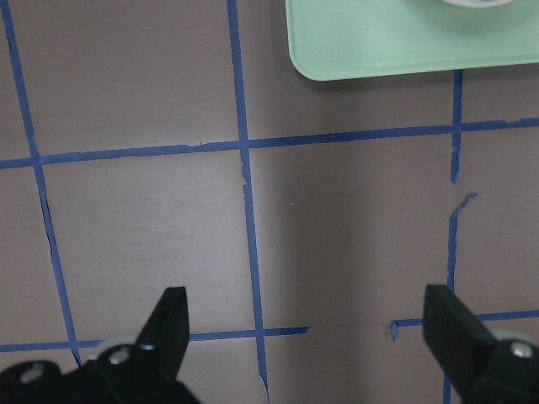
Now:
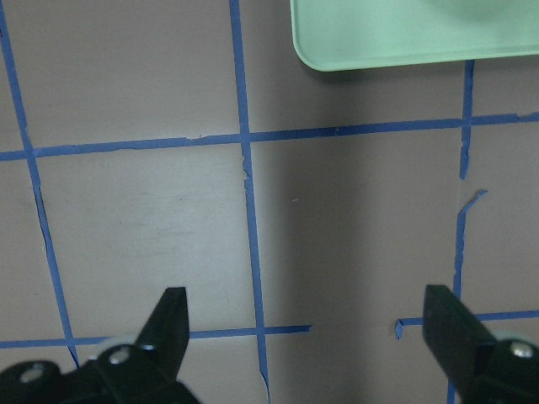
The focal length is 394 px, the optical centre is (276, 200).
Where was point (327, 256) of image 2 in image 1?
[323, 259]
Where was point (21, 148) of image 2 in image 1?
[28, 156]
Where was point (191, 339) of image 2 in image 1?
[191, 341]
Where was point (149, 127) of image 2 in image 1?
[151, 135]
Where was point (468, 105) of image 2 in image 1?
[458, 112]
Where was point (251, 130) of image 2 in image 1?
[249, 137]
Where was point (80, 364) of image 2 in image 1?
[81, 365]
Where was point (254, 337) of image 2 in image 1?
[253, 338]
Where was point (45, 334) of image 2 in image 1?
[48, 337]
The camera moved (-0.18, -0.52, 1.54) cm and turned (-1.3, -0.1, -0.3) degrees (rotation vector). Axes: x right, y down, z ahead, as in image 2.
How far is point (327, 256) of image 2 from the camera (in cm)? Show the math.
Same point in image 1: (323, 259)
Lens distortion: small
With the camera's turn undone = (323, 259) rotated by (1.3, 0.1, 0.3) degrees = (323, 250)
Disparity in y = 250 − 256 = -6 px, too small to triangulate
Depth ≈ 46.5 cm
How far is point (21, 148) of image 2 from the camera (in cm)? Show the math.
Same point in image 1: (28, 156)
Lens distortion: small
With the camera's turn undone = (28, 156) rotated by (1.3, 0.1, 0.3) degrees = (29, 146)
Disparity in x = 29 − 21 = 8 px, too small to triangulate
Depth ≈ 43.4 cm
